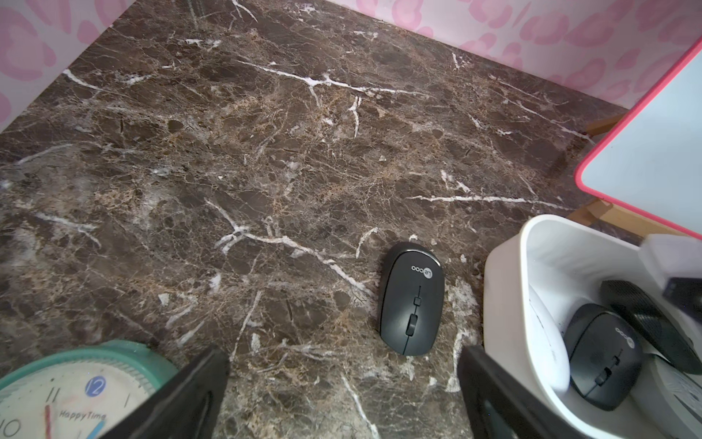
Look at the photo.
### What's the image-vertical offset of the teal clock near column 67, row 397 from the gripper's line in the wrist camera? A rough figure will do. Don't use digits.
seven centimetres down

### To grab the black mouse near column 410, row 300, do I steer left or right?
right

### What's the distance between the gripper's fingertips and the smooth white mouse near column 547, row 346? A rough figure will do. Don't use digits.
twenty-two centimetres

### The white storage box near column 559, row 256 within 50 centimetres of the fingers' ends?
yes

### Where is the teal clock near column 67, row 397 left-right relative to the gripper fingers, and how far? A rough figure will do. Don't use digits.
sixteen centimetres to the left

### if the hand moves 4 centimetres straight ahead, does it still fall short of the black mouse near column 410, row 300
yes

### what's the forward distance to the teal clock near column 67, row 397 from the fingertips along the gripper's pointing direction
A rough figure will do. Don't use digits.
two centimetres

